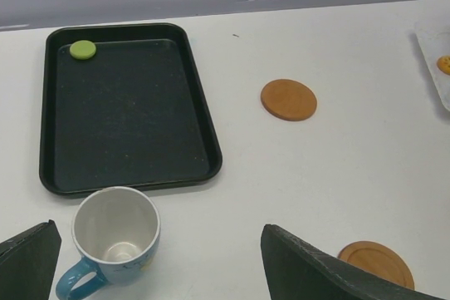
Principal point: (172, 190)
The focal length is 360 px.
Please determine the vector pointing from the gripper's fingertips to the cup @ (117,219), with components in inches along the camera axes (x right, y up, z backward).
(-2.2, -0.6, -9.5)

